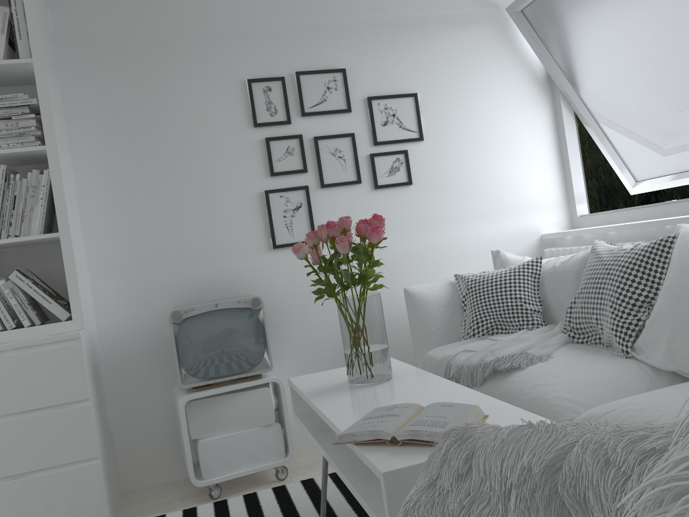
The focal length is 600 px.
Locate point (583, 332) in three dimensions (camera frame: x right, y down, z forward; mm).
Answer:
(1001, 308, 2496)

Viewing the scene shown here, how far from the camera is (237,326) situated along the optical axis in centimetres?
267

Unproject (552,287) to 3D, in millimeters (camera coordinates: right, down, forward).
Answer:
(975, 134, 2803)

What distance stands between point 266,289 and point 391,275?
0.68 metres

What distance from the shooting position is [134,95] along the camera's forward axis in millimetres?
2949

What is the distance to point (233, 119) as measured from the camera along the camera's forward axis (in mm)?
3068

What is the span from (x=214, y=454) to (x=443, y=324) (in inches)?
49.0

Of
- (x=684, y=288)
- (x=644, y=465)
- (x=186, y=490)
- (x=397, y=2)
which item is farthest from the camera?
(x=397, y=2)

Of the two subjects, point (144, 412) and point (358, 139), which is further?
point (358, 139)

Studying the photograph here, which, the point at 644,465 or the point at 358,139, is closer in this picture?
the point at 644,465

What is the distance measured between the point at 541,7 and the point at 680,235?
1657mm

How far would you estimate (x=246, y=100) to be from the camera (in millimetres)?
3088

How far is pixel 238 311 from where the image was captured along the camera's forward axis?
2682 mm

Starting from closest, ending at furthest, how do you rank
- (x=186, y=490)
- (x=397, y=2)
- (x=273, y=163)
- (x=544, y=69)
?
(x=186, y=490), (x=273, y=163), (x=397, y=2), (x=544, y=69)

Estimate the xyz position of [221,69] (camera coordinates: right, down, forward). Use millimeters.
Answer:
(-630, -968, 3060)

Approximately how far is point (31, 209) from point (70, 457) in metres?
1.06

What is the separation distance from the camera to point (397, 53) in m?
3.31

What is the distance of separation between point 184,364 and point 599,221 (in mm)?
2333

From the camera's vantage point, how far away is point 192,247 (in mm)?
2998

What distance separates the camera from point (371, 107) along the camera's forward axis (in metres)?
3.24

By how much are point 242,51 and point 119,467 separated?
2.16 metres

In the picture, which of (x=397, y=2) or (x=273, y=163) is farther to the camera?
(x=397, y=2)

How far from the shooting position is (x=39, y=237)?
2.54 meters
